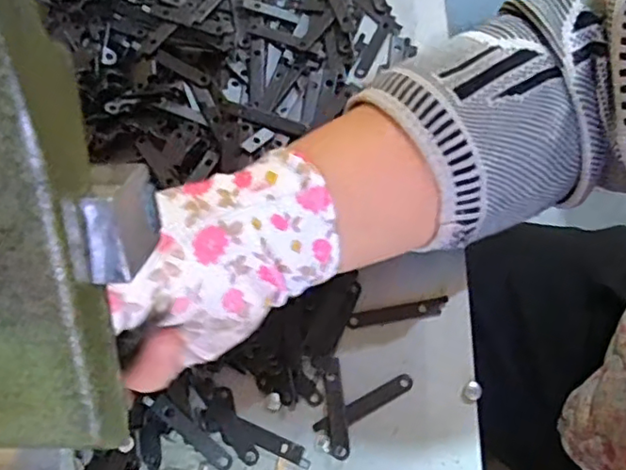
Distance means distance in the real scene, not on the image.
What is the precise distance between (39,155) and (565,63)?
0.249 metres

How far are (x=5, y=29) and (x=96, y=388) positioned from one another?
7.9cm

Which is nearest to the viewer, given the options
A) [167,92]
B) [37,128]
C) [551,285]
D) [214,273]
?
[37,128]

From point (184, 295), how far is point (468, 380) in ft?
0.508

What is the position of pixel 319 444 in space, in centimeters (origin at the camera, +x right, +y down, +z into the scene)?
(0.3, 10.2, 30.0)

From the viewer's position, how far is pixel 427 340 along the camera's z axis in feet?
1.039

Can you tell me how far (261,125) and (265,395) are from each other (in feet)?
0.505

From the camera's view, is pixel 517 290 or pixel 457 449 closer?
pixel 457 449

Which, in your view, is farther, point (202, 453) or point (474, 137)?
point (202, 453)

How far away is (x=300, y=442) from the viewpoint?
0.989ft

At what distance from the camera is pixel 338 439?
0.983ft

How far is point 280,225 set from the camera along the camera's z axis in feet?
0.815

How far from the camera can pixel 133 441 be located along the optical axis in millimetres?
295

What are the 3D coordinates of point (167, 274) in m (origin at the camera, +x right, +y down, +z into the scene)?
(-0.053, 0.014, 0.226)

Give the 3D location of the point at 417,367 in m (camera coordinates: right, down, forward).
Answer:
(0.053, 0.068, 0.312)

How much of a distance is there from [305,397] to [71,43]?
0.261 metres

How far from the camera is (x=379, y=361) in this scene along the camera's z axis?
1.033 feet

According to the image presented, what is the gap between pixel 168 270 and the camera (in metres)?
0.226

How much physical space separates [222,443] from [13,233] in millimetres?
212

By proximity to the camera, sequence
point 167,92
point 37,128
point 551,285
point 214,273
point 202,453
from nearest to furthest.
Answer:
point 37,128
point 214,273
point 202,453
point 167,92
point 551,285

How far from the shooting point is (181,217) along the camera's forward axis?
9.29 inches

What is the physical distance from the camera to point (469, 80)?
27.9cm

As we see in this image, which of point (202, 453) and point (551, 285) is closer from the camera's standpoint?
point (202, 453)
